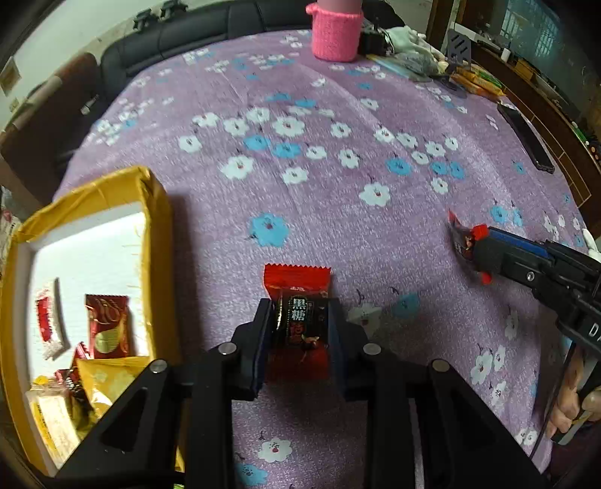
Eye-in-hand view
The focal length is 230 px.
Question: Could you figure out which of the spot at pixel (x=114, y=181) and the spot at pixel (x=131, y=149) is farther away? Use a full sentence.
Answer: Of the spot at pixel (x=114, y=181) and the spot at pixel (x=131, y=149), the one farther from the camera is the spot at pixel (x=131, y=149).

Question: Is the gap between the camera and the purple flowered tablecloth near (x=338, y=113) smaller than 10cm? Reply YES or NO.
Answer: NO

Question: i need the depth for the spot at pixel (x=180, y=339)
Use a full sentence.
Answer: The distance between the lens and the spot at pixel (x=180, y=339) is 12.1cm.

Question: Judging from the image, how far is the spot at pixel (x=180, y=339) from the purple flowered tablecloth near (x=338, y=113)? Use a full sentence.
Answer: The actual distance between the spot at pixel (x=180, y=339) and the purple flowered tablecloth near (x=338, y=113) is close to 23.7cm.

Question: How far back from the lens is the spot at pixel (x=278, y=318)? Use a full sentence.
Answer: The camera sees the spot at pixel (x=278, y=318) at a depth of 10.8cm.

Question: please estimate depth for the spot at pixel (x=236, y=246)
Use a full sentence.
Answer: The estimated depth of the spot at pixel (x=236, y=246) from the camera is 14.8cm.

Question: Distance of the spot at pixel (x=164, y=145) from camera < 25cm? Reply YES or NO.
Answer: YES

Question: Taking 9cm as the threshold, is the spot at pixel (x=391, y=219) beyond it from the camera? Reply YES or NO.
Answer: YES

